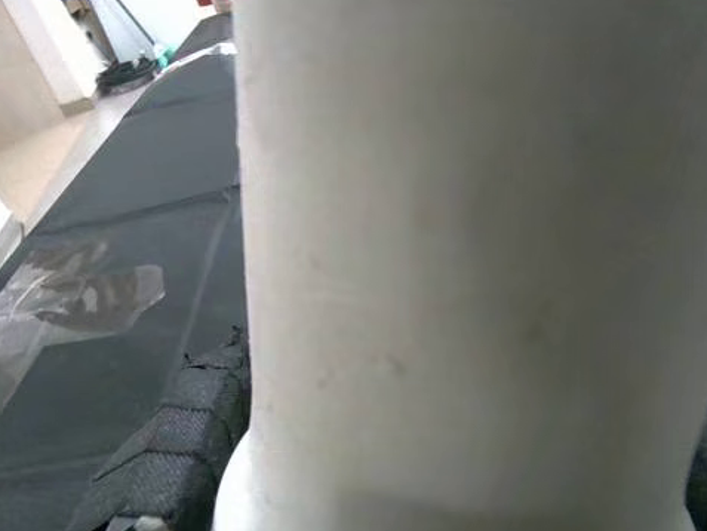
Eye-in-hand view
what depth is the spot at (679, 17) at
(in inches) Answer: Approx. 1.5 in.
Checking: how far is the spot at (186, 462) from my camera right now (inches)? Answer: Approx. 2.7 in.
Along the viewing direction, how far away is the spot at (283, 261) (inches)? Answer: Approx. 2.1 in.
